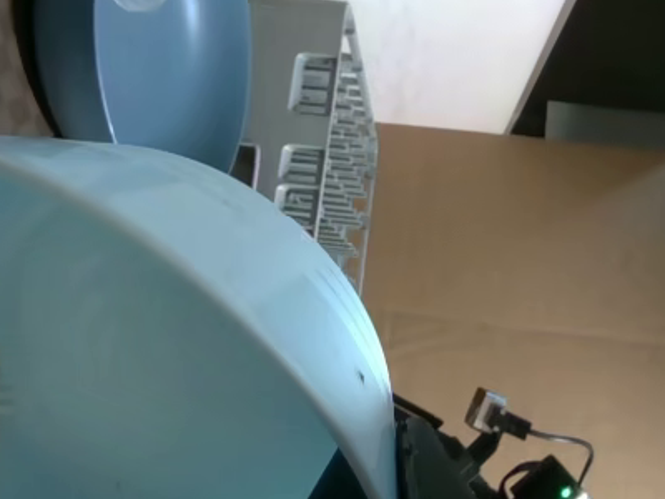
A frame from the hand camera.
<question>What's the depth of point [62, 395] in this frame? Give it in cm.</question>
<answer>13.5 centimeters</answer>
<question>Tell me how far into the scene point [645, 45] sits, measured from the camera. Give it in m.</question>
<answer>0.841 meters</answer>
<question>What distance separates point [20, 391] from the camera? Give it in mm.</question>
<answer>133 millimeters</answer>
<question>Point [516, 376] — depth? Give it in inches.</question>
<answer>42.1 inches</answer>
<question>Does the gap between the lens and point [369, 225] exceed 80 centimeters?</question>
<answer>yes</answer>
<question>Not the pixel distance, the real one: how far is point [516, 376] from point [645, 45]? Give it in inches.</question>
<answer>25.7 inches</answer>
